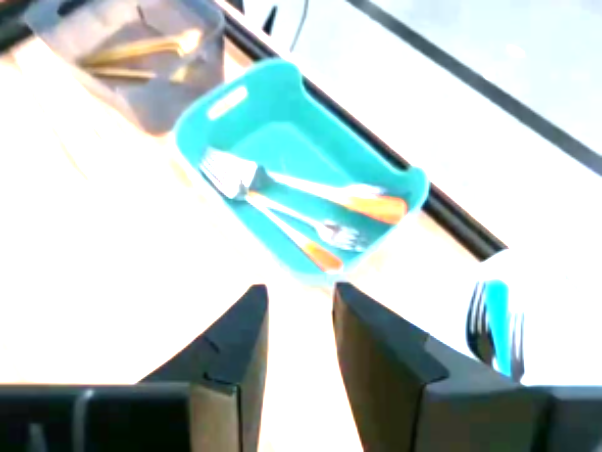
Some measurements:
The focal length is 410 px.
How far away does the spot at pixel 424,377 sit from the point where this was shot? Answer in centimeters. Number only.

6.3

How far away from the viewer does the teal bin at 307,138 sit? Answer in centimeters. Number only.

43.9

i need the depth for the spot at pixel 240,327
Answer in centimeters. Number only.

7.8

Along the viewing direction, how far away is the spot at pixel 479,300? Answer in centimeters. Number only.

35.0

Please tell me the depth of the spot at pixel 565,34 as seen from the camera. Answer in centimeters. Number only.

170.0

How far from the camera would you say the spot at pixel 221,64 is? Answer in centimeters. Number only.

45.7

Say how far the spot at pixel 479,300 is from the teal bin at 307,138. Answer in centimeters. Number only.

22.8

